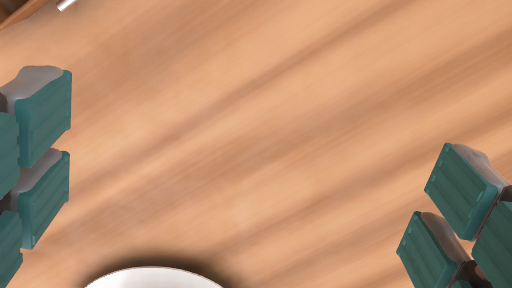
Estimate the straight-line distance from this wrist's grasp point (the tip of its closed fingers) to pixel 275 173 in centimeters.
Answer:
19.5

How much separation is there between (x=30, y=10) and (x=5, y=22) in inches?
0.64

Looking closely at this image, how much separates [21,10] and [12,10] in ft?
0.14

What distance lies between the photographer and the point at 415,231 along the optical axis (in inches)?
6.04

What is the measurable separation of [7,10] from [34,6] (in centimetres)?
3.7

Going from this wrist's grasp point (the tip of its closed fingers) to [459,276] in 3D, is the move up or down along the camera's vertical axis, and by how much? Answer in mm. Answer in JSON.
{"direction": "down", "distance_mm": 31}

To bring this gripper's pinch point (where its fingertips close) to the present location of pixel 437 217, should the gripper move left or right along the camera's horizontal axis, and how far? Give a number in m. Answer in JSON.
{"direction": "right", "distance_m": 0.065}

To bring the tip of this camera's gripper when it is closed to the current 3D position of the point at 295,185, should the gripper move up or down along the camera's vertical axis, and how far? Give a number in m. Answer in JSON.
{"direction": "down", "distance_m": 0.024}

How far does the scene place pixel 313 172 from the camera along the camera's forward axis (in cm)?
34.4

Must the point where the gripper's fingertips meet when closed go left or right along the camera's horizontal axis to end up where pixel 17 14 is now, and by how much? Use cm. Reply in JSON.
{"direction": "left", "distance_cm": 13.1}

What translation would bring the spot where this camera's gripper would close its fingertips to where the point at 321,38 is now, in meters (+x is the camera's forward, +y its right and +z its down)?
(0.146, 0.045, -0.080)

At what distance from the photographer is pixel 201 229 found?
366mm

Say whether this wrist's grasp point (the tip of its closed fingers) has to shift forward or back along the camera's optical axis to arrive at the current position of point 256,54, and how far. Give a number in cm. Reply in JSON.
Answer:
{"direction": "forward", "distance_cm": 15.0}

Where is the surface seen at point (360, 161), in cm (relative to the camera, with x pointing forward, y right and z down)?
(34.0, 8.1, 1.4)

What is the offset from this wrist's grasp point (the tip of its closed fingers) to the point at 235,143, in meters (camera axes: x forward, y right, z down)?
(0.181, -0.014, -0.009)

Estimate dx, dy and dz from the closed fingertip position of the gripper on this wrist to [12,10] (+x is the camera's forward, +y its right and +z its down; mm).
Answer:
(126, -151, -93)

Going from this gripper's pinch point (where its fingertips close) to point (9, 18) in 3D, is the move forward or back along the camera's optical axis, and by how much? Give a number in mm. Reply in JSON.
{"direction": "forward", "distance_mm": 94}

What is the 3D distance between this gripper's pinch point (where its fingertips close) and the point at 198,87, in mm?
172

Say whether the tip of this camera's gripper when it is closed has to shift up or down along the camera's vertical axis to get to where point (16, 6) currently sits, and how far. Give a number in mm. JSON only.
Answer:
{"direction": "up", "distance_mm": 95}

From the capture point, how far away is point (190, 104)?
0.32 meters
